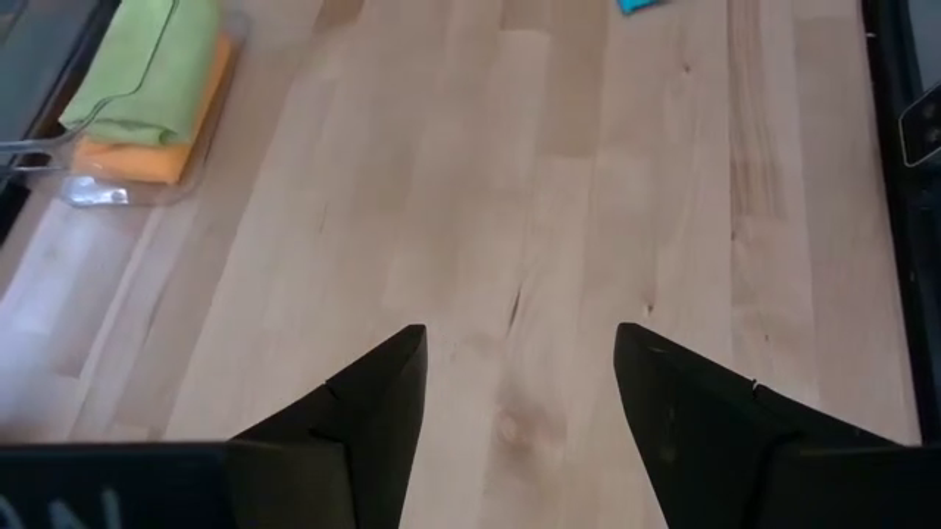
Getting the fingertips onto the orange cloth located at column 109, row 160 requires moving 32 centimetres left, 1 centimetre up and 31 centimetres forward.
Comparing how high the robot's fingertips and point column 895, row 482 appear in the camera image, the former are higher.
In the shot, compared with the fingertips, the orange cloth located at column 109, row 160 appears higher.
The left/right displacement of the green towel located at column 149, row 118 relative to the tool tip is 28 centimetres left.
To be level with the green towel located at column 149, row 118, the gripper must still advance 31 centimetres.
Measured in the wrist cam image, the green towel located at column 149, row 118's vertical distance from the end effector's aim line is 4 centimetres up.
